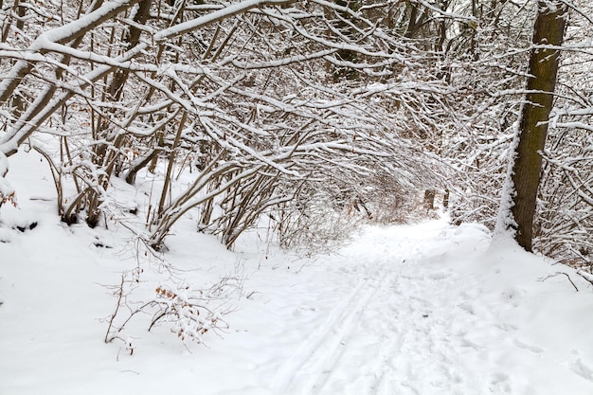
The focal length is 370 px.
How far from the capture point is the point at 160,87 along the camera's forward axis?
3217mm

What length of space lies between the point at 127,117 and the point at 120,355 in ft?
11.0

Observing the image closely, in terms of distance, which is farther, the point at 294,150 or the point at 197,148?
the point at 197,148

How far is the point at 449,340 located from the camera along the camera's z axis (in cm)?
432

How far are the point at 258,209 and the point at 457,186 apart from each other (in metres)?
4.16

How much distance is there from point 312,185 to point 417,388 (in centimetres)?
593

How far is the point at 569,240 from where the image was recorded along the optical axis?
6.86 m

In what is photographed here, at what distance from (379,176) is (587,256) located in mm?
4451

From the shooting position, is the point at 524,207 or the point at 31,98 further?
the point at 31,98

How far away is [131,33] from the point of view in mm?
5504

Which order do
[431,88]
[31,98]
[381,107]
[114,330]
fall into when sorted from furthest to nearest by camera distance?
[31,98] > [381,107] > [431,88] > [114,330]

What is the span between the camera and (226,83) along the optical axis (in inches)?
185

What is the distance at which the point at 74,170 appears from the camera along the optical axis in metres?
4.15

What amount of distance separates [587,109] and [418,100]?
212 centimetres

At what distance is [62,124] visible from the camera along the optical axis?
4613 millimetres

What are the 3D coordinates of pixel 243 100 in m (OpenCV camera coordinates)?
(-0.96, -1.77, 6.75)

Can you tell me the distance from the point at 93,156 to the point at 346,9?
407 cm

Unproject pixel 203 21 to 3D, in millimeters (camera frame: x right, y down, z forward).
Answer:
(-815, -1538, 3215)

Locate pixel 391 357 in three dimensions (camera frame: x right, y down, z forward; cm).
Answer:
(98, 165, 381)

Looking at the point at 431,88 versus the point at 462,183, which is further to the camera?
the point at 462,183

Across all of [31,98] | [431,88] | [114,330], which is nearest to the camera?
[114,330]

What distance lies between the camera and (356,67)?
4469 mm

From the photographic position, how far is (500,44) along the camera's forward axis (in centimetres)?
819
